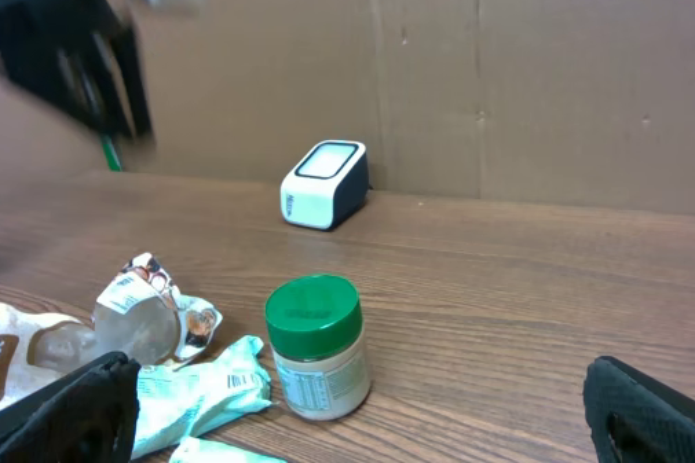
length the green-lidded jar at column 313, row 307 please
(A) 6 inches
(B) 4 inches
(B)
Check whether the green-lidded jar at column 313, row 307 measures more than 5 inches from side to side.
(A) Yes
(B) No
(B)
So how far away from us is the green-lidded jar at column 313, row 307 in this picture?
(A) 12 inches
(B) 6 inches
(A)
